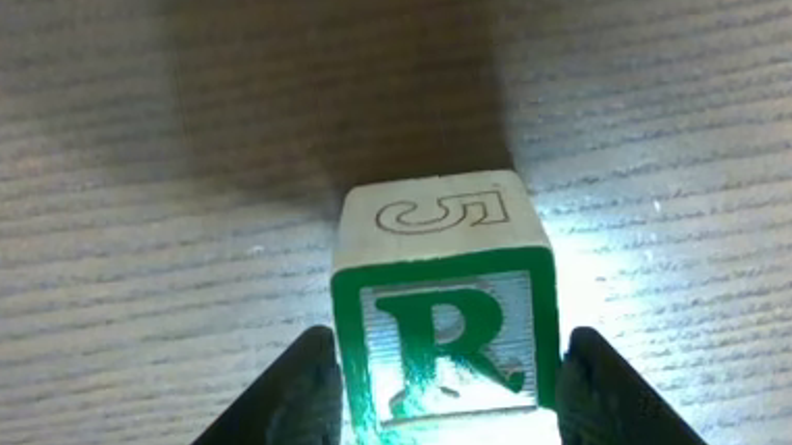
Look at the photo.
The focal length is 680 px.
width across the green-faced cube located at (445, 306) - 2.9 cm
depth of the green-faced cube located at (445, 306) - 9.1 cm
